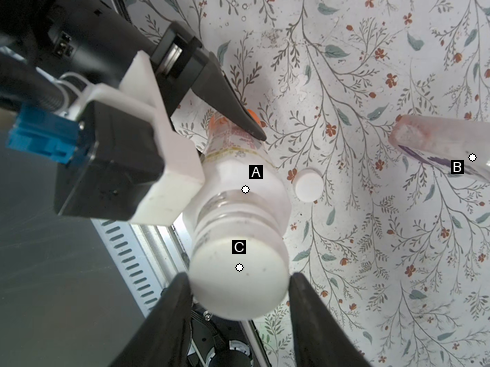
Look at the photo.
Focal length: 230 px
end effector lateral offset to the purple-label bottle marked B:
Right by 20.8 cm.
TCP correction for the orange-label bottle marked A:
Right by 0.1 cm, up by 2.6 cm.
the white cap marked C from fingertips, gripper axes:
Left by 0.1 cm, up by 1.6 cm, back by 0.4 cm.
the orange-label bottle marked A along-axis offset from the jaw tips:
2.8 cm.
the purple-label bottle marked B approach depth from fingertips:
12.6 cm.
